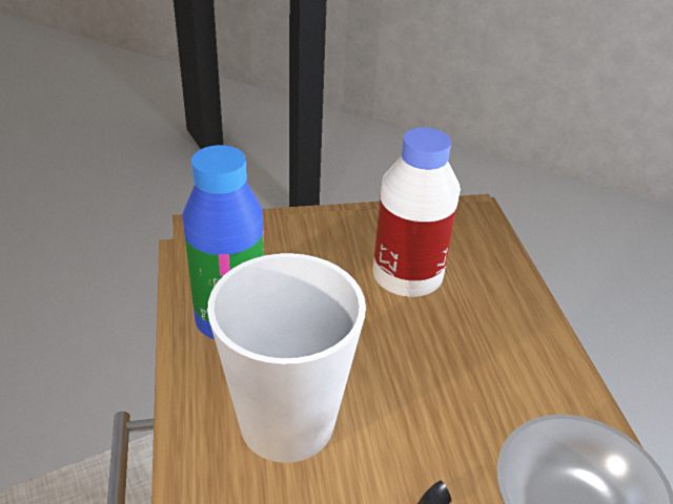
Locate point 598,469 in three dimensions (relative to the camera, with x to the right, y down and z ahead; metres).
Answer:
(0.143, 0.119, 0.380)

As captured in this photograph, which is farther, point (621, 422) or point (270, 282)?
point (621, 422)

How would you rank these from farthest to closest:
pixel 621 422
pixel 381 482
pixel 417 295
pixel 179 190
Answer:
pixel 179 190 → pixel 417 295 → pixel 621 422 → pixel 381 482

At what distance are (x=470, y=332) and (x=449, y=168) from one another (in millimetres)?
111

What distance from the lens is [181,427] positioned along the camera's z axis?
40.0 cm

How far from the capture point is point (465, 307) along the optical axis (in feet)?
1.60

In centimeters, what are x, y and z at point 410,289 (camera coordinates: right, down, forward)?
(5.2, 2.6, 48.9)

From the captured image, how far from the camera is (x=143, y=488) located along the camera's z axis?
0.97 metres

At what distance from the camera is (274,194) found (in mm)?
2855

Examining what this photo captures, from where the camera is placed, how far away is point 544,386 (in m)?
0.43

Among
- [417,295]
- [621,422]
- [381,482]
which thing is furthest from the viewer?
[417,295]

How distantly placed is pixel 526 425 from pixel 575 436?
0.03 meters

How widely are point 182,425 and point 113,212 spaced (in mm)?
2454

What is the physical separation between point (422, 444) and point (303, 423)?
0.08 meters

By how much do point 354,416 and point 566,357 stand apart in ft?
0.48

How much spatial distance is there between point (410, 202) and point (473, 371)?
0.375ft

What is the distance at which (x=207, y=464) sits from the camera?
0.38 m

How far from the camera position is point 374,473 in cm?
38.3

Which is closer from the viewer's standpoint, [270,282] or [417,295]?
[270,282]

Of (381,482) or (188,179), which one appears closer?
(381,482)

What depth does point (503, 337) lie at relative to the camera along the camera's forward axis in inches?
18.37

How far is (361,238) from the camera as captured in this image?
54.1 cm

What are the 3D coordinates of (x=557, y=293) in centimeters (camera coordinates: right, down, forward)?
(78.2, 14.7, 247.0)
